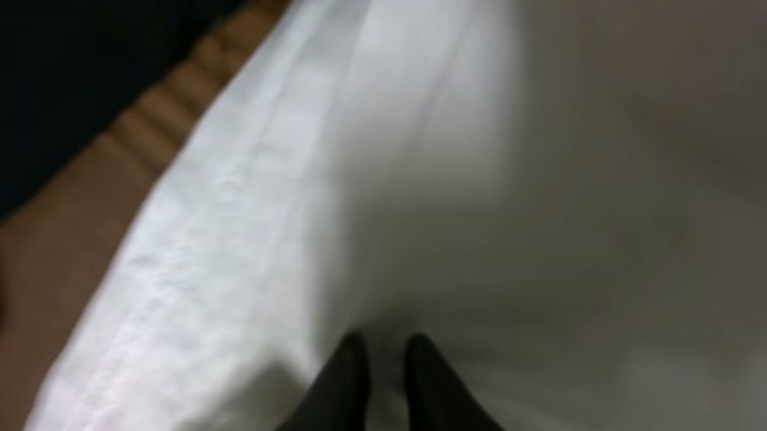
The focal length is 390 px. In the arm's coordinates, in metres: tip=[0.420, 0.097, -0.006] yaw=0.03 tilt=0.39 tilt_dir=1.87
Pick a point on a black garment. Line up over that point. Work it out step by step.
Black garment: at (89, 48)
Going straight down, the gripper lands at: (383, 347)
Error right in the image ≈ -0.069 m
Error up in the image ≈ 0.072 m
Image right, in the arm's axes = (cos(yaw), sin(yaw)) = (cos(0.03), sin(0.03)) = (1.000, 0.030)
Image up, in the arm's axes = (-sin(yaw), cos(yaw)) = (-0.030, 1.000)
Move = error right * image right + error up * image up = -0.069 * (1.000, 0.030) + 0.072 * (-0.030, 1.000) = (-0.071, 0.070) m
New position = tip + move = (0.420, 0.097) + (-0.071, 0.070) = (0.349, 0.167) m
Length of the move = sqrt((-0.071)^2 + 0.070^2) = 0.100 m
Already lined up (within 0.02 m)? 0.100 >= 0.02, so no
